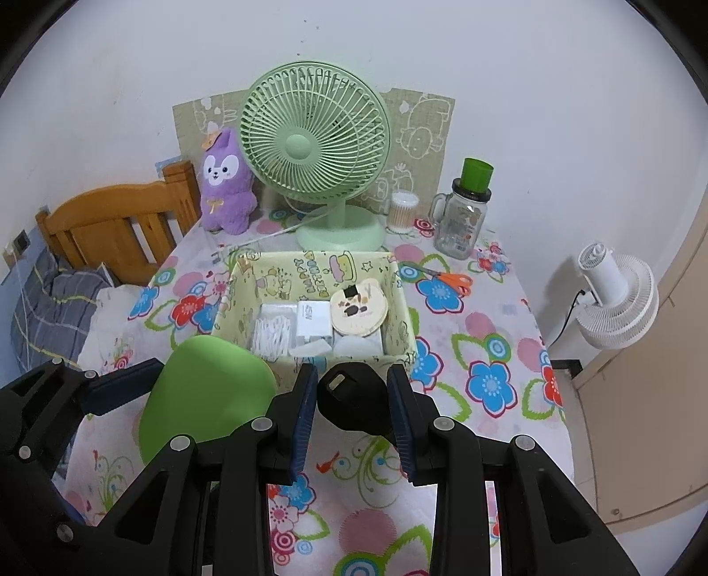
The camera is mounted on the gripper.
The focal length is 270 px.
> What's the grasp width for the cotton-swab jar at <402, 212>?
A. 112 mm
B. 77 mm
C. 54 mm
C
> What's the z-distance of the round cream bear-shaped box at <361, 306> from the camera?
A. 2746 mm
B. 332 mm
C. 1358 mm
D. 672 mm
B
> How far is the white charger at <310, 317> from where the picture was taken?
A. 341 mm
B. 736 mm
A
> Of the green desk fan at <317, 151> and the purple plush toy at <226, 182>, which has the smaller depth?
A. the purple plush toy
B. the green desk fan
B
